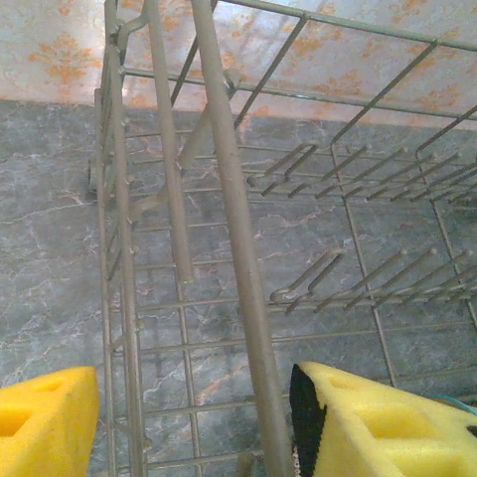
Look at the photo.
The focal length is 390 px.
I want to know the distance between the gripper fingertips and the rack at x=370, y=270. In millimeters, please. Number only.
346
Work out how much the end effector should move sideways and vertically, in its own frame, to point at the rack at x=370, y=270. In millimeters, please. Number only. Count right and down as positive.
(177, 125)
